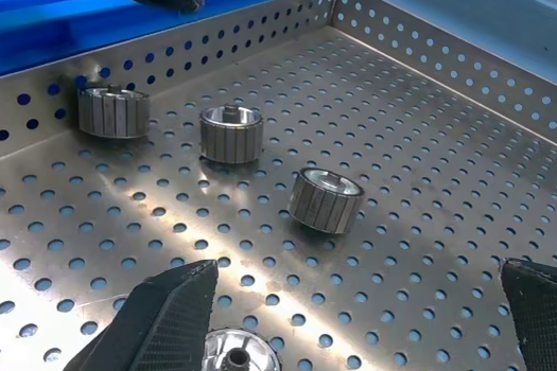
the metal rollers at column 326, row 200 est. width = 3.7 centimetres
